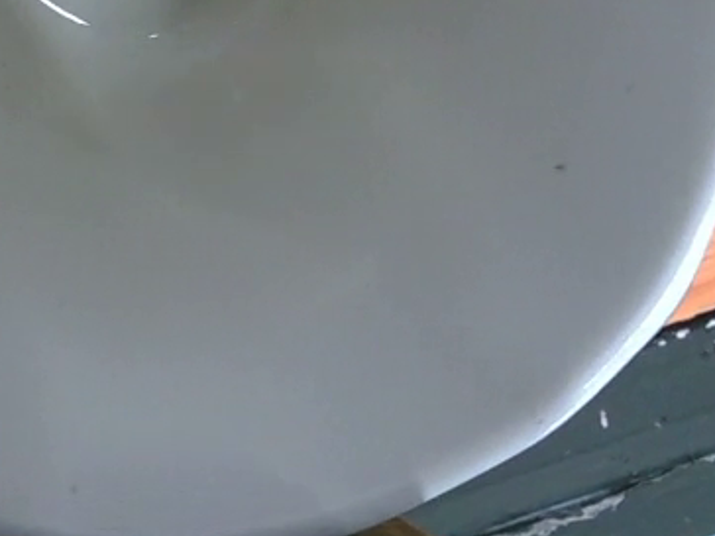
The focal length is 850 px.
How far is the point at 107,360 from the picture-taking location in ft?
0.283

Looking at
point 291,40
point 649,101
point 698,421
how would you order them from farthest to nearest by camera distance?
1. point 698,421
2. point 291,40
3. point 649,101

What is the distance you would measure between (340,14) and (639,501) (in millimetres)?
248

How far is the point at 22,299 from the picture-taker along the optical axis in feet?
0.278

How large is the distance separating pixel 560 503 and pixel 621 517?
29mm

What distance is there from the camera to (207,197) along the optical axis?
11.1cm

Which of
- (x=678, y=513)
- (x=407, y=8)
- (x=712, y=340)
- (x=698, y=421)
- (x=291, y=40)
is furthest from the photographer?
(x=678, y=513)

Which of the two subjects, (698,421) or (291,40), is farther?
(698,421)

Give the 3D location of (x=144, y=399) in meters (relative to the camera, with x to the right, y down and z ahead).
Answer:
(-0.022, 0.014, 0.086)

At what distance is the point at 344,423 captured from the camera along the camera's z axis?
0.297 feet

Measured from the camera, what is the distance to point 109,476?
83mm

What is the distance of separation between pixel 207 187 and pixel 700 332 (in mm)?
201

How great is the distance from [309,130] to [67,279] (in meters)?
0.040

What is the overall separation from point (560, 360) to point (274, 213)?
0.038 metres

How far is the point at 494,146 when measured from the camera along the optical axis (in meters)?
0.092

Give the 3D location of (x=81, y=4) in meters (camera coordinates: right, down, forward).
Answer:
(-0.048, -0.046, 0.146)

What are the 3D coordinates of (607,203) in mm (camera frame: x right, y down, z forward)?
(22, -6, 85)

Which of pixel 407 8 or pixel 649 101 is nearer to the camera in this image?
pixel 649 101

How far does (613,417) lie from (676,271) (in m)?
0.214

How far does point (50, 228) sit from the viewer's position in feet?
0.313

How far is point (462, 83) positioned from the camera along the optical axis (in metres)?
0.096

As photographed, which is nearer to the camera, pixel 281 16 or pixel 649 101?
pixel 649 101

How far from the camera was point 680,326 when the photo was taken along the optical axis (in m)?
0.269
